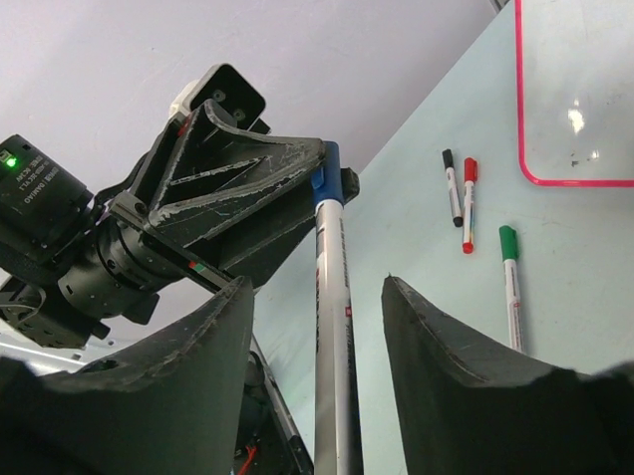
Prompt: How should I move, left or right, to get my gripper in line with the whiteboard @ <628, 59>?
Response: Should be right.

Prompt: The thin marker @ <470, 165>, left of the hand or right of it?
Response: right

Prompt: At what distance from the camera does the whiteboard @ <628, 59> appear (inches)?
Response: 12 in, roughly.

